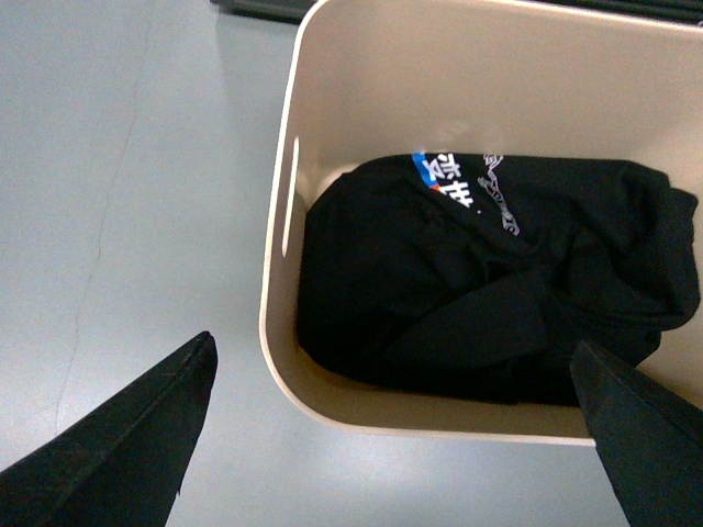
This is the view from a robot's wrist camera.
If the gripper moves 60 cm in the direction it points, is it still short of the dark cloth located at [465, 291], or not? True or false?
False
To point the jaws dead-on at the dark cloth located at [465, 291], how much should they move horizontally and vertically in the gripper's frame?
Move the gripper 9.0 cm to the right and 14.0 cm down.
